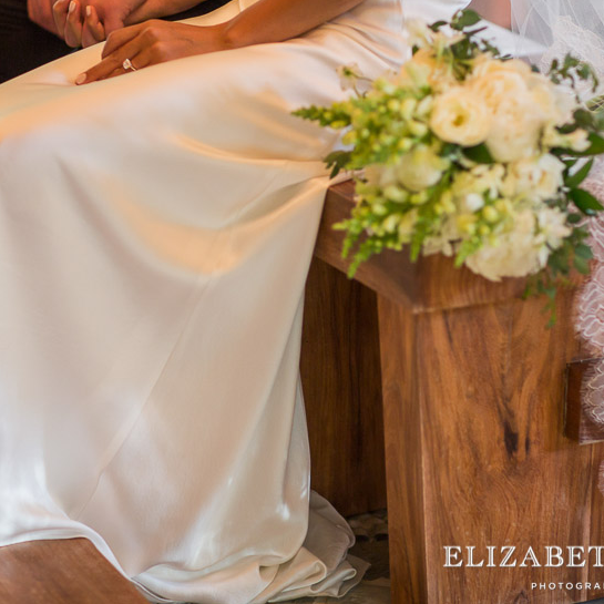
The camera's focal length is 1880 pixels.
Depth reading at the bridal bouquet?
1.43 m
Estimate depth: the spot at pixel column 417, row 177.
1.42 m
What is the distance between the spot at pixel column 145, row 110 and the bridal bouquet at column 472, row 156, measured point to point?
0.29 m
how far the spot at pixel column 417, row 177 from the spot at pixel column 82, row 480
0.41 m
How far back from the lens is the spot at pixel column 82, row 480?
1.59 m
